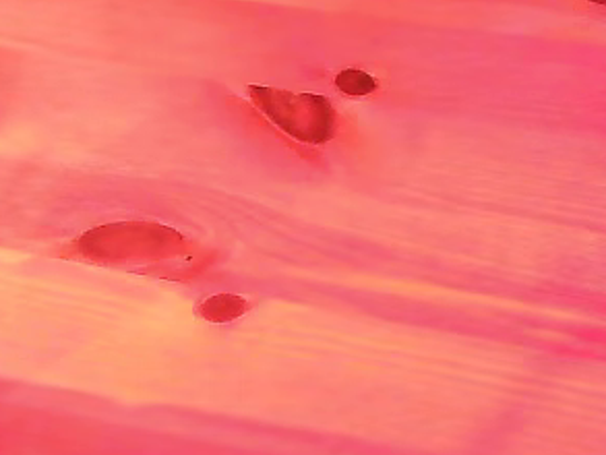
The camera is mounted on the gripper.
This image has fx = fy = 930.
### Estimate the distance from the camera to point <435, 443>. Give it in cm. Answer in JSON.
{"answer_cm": 25.6}

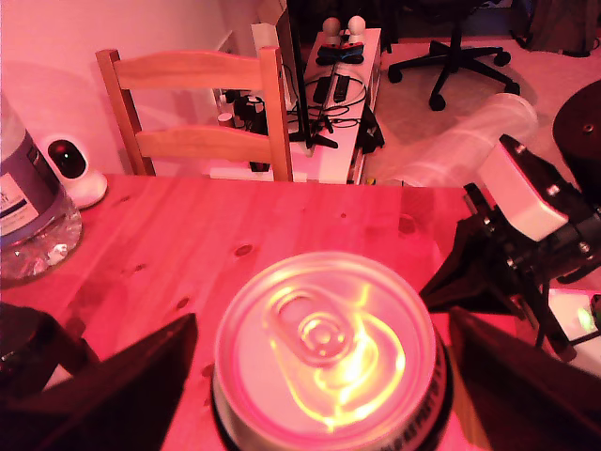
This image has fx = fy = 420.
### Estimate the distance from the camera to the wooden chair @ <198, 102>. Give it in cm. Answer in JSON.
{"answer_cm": 127.4}

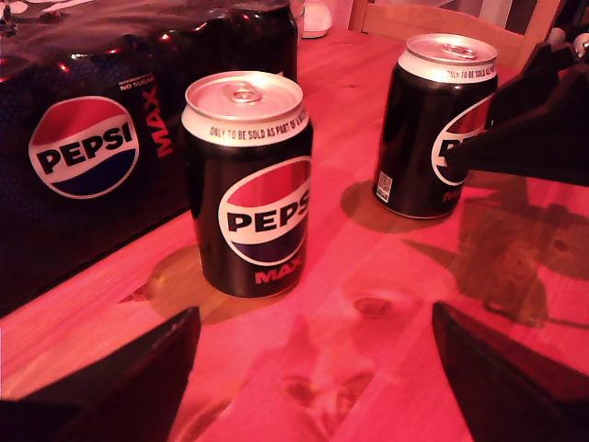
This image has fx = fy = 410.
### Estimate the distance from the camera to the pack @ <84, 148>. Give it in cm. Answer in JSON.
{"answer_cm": 23.0}

